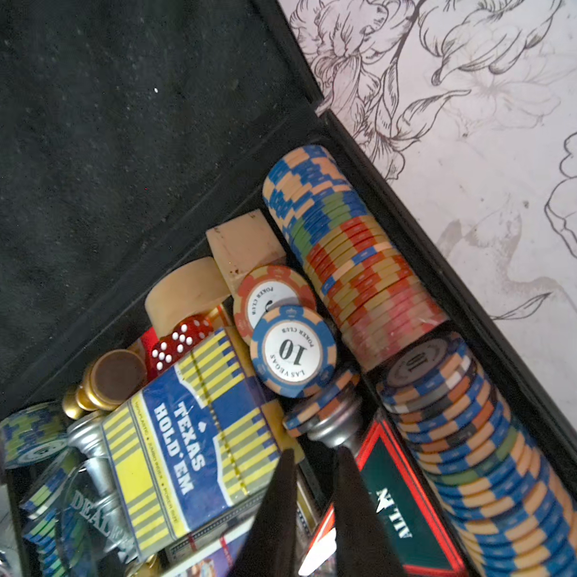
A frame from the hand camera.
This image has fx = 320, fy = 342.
How far is the chips @ (385, 259) laterally from where the fingertips are? Roughly is fine. Reply in plain English.
Centering the tool tip on the chips @ (385, 259) calls for a sideways translation of 0.03m right.
How far must you still advance to be level with the chips @ (385, 259)? Roughly is fine. Reply in plain English.
Ignoring sideways offset, the chips @ (385, 259) are ahead of the fingertips along the gripper's pointing direction by 0.06m.
how about the chips @ (385, 259), up or down from the gripper's centerline in the gripper cam? Reply in plain English.
In the camera picture, the jaws need to travel toward the chips @ (385, 259) by going up.
